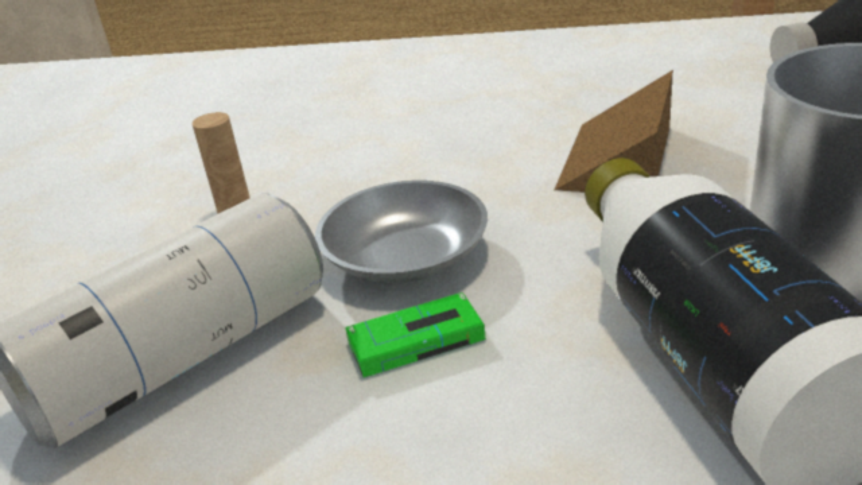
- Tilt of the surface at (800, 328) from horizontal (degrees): 17°
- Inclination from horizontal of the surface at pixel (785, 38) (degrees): 89°
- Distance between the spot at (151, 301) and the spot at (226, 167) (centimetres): 13.3cm
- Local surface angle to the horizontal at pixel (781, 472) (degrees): 90°
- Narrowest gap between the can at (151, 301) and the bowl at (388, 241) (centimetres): 0.7cm
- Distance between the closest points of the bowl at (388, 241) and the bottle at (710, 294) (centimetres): 4.7cm
